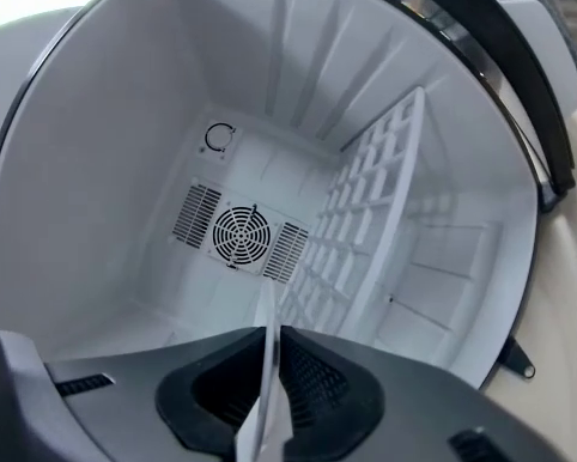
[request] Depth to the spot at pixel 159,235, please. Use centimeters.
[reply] 22.9
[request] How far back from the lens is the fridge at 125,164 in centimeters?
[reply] 14.2
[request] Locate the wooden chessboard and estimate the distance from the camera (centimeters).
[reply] wooden chessboard not visible
